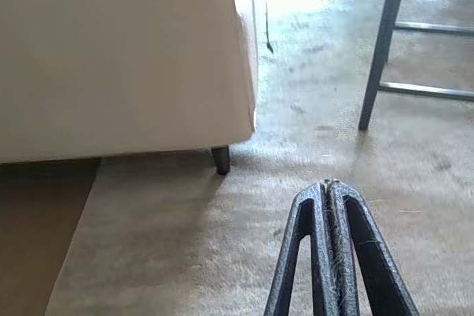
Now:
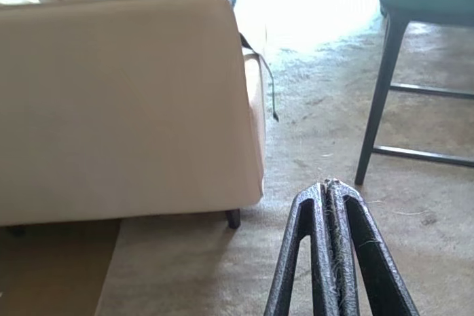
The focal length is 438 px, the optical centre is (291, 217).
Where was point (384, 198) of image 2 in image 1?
[392, 142]
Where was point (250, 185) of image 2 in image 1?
[240, 118]
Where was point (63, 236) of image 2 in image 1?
[32, 184]
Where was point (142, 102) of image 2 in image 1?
out of view
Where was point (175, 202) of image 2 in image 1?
[154, 136]
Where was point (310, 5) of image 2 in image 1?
out of view
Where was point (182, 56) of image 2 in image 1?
out of view
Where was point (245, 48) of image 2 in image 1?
out of view
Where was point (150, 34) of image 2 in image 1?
out of view
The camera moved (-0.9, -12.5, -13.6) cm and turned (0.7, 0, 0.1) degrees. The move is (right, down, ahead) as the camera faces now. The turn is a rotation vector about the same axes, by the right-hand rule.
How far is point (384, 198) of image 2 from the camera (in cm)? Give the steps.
In image 1: (392, 142)
Lens distortion: small
Without the rotation = (392, 142) rotated by (-0.7, 0, -0.1) degrees = (392, 147)
Shift in y = 147 - 198 = -51 px
Pixels from centre = 147 - 217 = -70 px
Depth = (focal length * move down - pixels from centre * move ahead) / shift = (438 * (-12.5) - (-70) * (-13.6)) / (-51) = (-5475 - 952) / (-51) = -6427 / (-51) = 126.0 cm
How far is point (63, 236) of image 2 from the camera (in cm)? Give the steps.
In image 1: (32, 184)
Lens distortion: small
Without the rotation = (32, 184) rotated by (-0.7, 0, -0.1) degrees = (32, 190)
Shift in y = 190 - 236 = -46 px
Pixels from centre = 190 - 217 = -27 px
Depth = (focal length * move down - pixels from centre * move ahead) / shift = (438 * (-12.5) - (-27) * (-13.6)) / (-46) = (-5475 - 367.2) / (-46) = -5842.2 / (-46) = 127.0 cm
